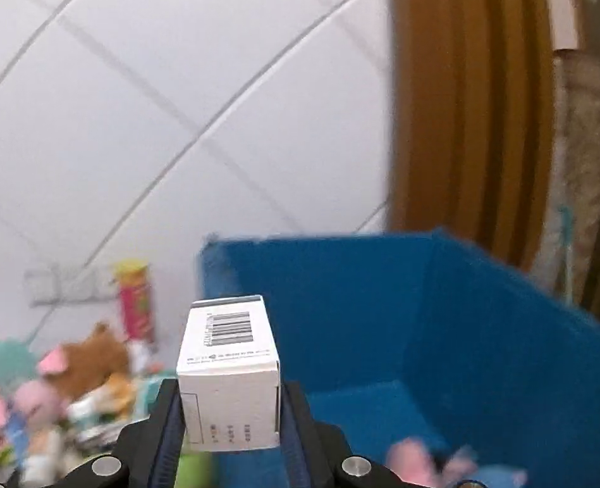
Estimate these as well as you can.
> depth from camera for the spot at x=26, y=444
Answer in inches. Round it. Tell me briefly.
Approximately 16 inches.
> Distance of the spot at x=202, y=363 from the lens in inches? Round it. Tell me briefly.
Looks like 4 inches.
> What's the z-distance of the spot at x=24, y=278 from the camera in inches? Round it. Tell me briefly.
Roughly 28 inches.
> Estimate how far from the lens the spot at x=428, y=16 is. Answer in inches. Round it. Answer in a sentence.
It's about 29 inches away.
